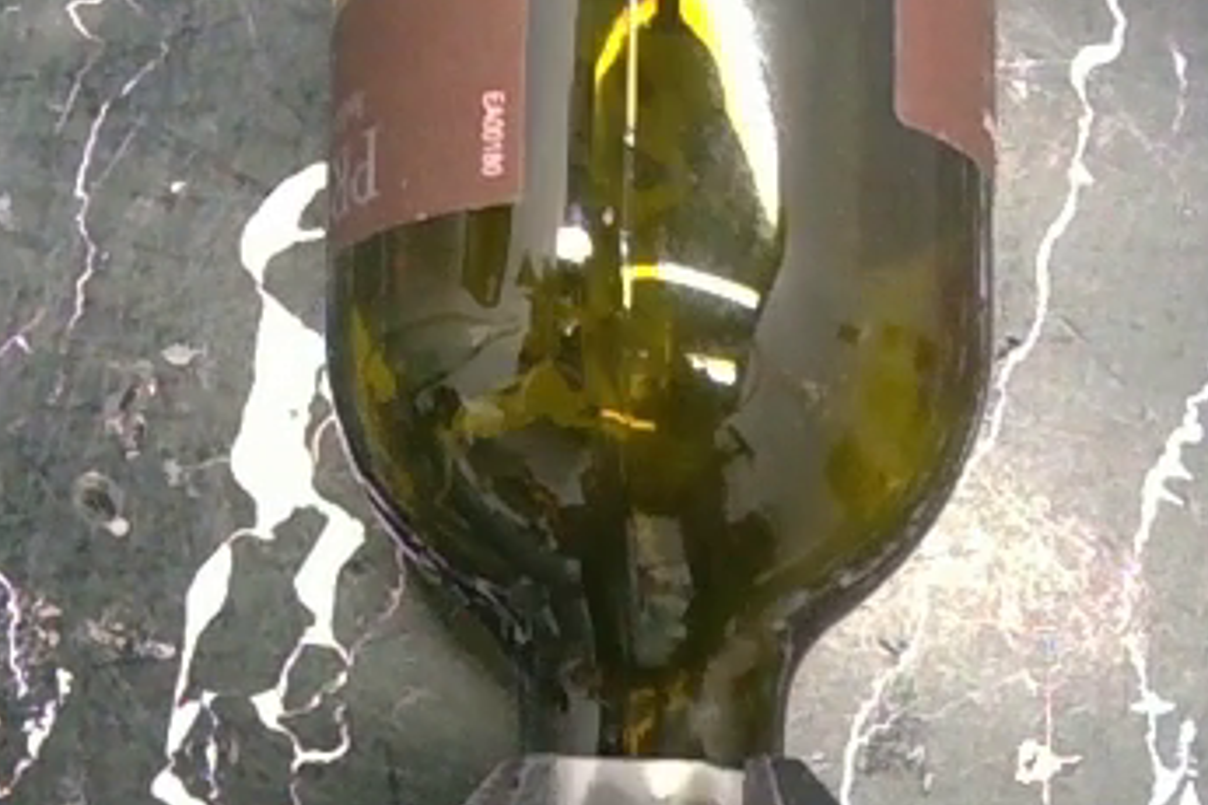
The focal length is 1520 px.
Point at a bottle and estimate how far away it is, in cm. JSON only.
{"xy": [660, 148], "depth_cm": 13.4}
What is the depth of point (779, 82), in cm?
13.5
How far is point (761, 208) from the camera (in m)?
0.135
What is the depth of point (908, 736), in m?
0.211
